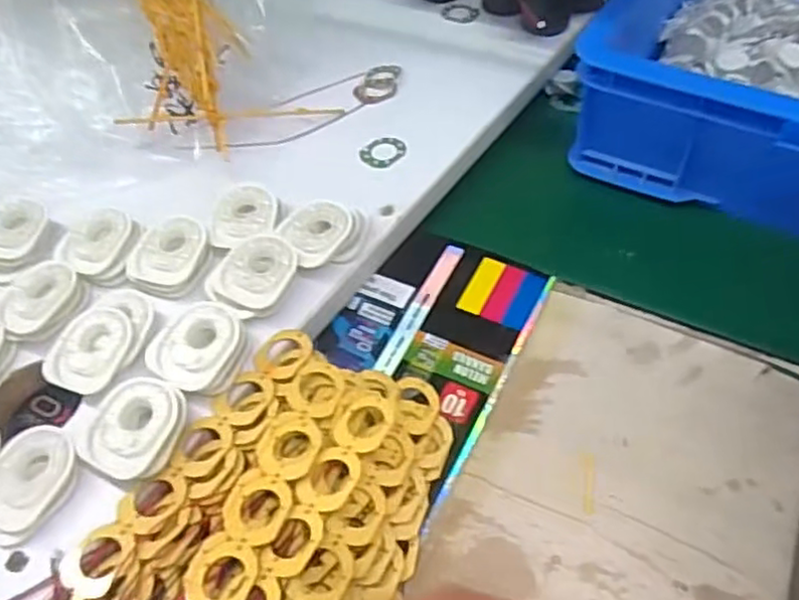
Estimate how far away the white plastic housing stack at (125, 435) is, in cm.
39.8
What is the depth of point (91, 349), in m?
0.43
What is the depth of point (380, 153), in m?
0.57
